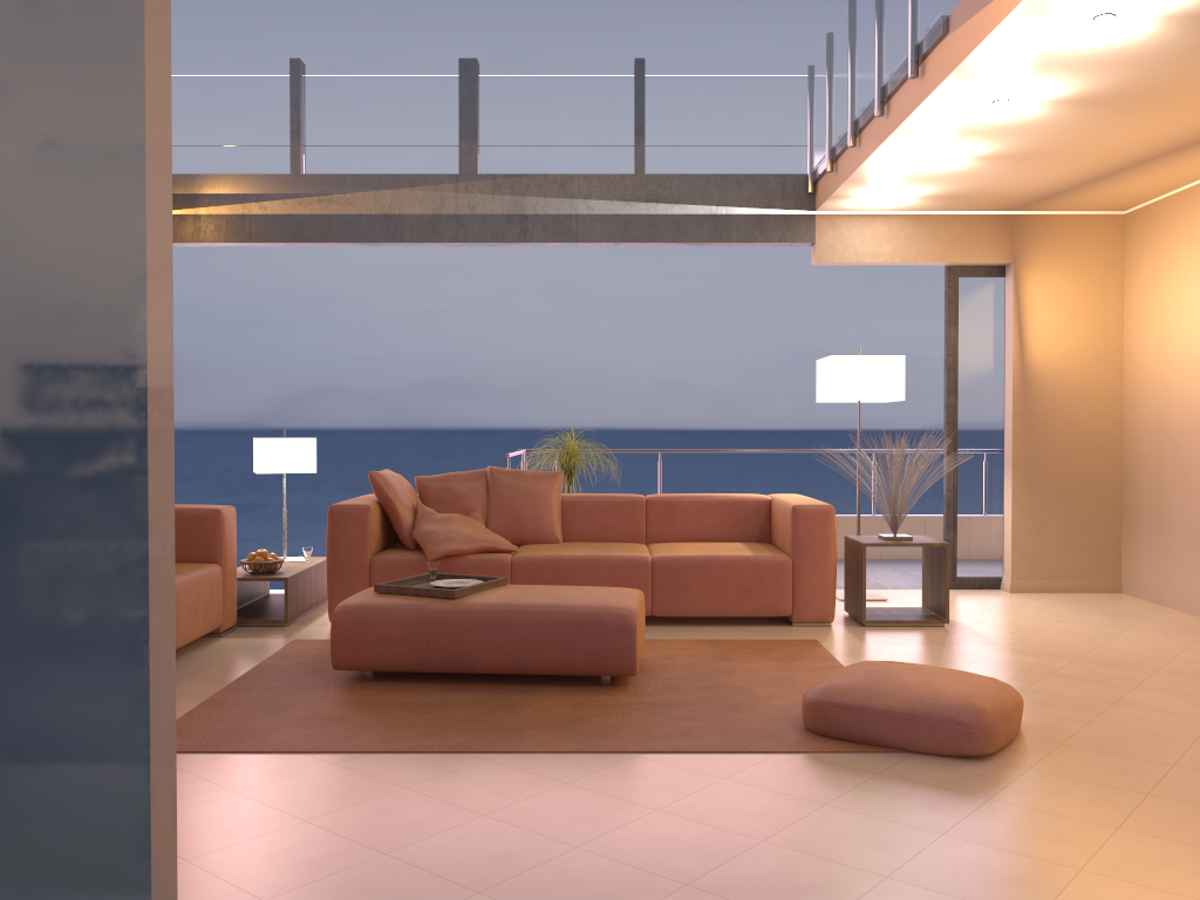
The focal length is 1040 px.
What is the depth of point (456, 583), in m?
4.664
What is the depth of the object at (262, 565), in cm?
577.5
